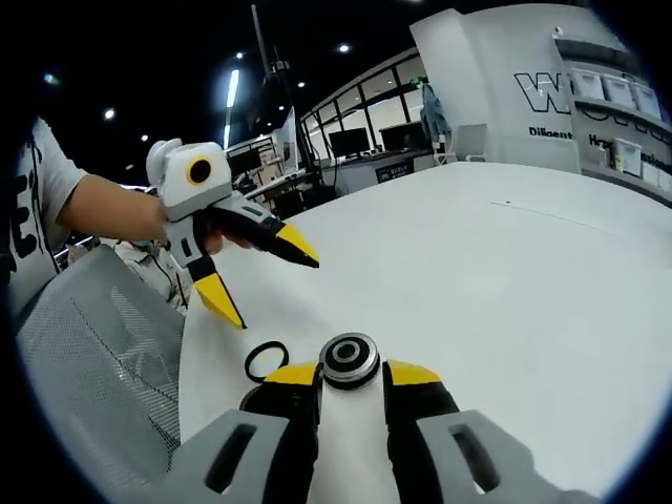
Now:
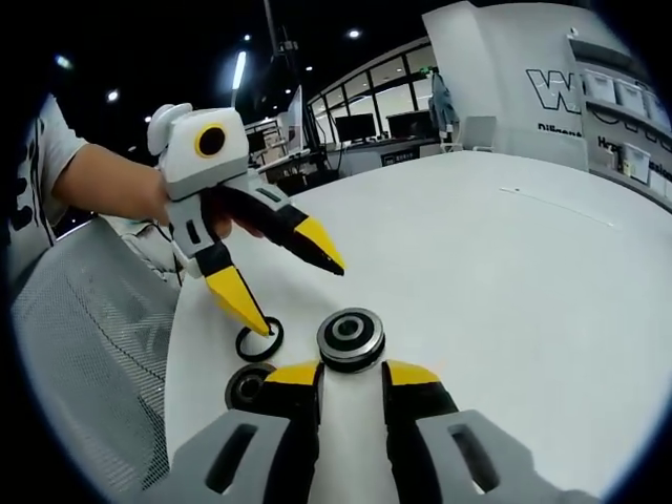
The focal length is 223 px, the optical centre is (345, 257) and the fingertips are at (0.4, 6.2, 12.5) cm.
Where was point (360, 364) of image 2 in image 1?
[358, 383]
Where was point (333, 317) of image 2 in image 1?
[333, 342]
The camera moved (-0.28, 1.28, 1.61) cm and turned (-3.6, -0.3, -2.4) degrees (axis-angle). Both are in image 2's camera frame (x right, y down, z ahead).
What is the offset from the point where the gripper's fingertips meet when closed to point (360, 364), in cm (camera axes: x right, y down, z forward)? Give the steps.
In image 1: (358, 383)
Lens distortion: too large to triangulate
Estimated depth ~ 12.0 cm
Right of the camera ~ 0.9 cm
Down from the camera ~ 6.3 cm
Offset = (right, down, depth) - fingertips = (0.9, 6.3, 12.0) - (0.4, 6.2, 12.5) = (0.5, 0.1, -0.5) cm
Between the fingers? yes
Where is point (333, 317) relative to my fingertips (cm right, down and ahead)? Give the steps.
In image 1: (333, 342)
Lens distortion: small
With the camera's turn undone = (333, 342) rotated by (3.6, 0.3, 2.4) degrees = (331, 326)
Parallax in y = 326 - 317 = 9 px, too small to triangulate
Estimated depth ~ 14.5 cm
Right of the camera = (x - centre x) * depth / focal length = (333 - 345) * 14.5 / 223 = -0.8 cm
Down from the camera = (y - centre y) * depth / focal length = (317 - 257) * 14.5 / 223 = 3.9 cm
Offset = (right, down, depth) - fingertips = (-0.8, 3.9, 14.5) - (0.4, 6.2, 12.5) = (-1.2, -2.3, 2.0) cm
Between the fingers? no
